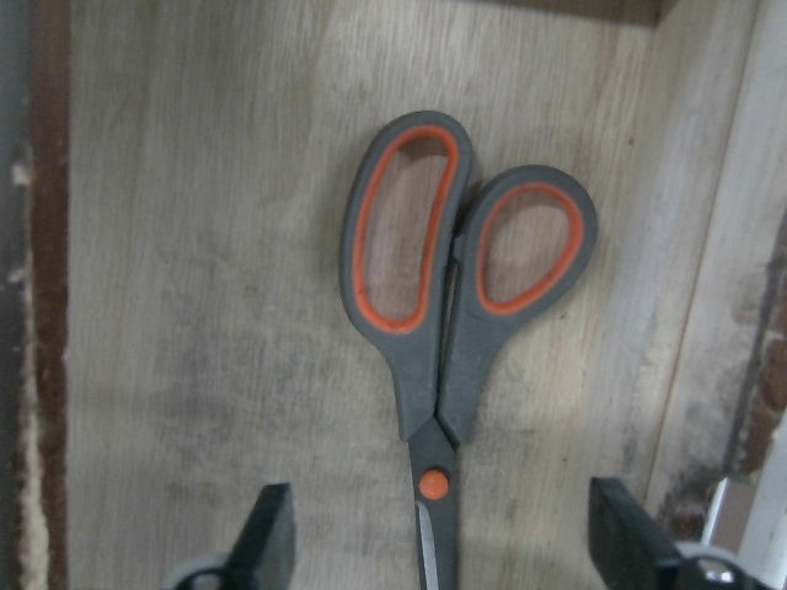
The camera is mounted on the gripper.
What's the end-effector-frame vertical offset between the gripper's line and the scissors in centimetres?
Up: 3.8 cm
What is the forward (approach-axis) distance from the jaw tips to the scissors in centimetres?
2.9 cm
Give the horizontal offset in the image from the fingertips to the scissors. (in centimetres)
Right: 0.2 cm
